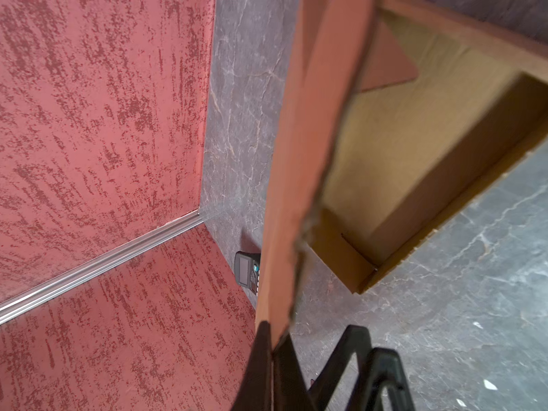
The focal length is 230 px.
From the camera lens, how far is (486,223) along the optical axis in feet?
0.530

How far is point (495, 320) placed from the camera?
0.596 ft

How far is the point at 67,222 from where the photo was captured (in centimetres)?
46.0

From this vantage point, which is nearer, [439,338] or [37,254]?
[439,338]

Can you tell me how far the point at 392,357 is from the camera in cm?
12.5

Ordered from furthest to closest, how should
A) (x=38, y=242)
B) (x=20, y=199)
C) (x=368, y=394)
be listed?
(x=38, y=242) > (x=20, y=199) > (x=368, y=394)

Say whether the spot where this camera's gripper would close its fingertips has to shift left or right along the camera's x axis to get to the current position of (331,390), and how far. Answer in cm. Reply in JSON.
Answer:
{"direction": "right", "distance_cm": 3.8}

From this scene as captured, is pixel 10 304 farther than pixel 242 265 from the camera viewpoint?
Yes

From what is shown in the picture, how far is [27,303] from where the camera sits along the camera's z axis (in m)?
0.547

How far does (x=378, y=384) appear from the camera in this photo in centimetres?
12.1

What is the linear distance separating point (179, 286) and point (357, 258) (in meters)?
0.596

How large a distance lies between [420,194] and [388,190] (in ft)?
0.079

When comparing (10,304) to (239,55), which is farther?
(10,304)

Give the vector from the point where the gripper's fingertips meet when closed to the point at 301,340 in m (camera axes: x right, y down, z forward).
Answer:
(0.060, 0.213, 0.389)

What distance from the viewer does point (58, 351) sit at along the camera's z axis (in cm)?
54.4

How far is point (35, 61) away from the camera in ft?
0.801

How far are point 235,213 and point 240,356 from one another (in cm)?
40.6

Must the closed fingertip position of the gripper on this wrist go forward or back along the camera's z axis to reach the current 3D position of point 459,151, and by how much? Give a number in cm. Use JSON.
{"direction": "forward", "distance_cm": 5.9}

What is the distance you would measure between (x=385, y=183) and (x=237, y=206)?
328mm

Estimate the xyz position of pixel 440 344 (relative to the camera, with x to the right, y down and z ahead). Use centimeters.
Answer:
(16.0, 12.5, 22.9)

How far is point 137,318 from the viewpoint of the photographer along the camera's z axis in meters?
0.620

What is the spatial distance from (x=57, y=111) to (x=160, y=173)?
234 millimetres

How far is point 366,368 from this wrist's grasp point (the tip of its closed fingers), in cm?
6.6

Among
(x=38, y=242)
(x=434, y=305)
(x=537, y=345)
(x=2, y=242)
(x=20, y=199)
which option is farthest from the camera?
(x=38, y=242)

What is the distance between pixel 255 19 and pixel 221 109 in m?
0.152

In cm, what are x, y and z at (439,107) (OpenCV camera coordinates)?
(10.8, -6.0, 15.1)

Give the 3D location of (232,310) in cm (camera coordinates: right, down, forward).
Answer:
(-12.7, 29.5, 70.1)
